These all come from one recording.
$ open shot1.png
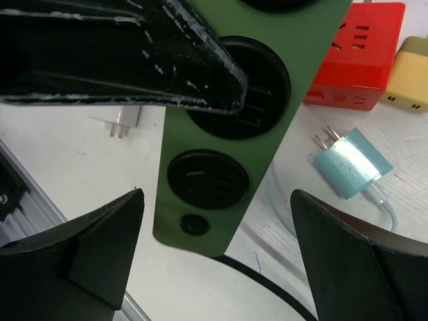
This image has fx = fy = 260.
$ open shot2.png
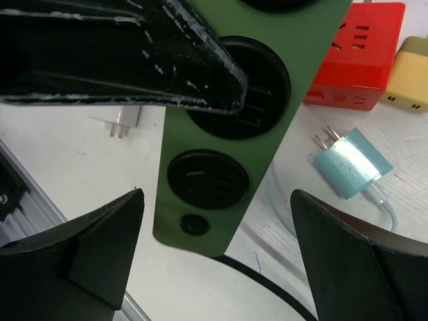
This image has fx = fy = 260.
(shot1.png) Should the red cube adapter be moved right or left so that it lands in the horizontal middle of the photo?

left

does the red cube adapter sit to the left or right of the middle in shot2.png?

right

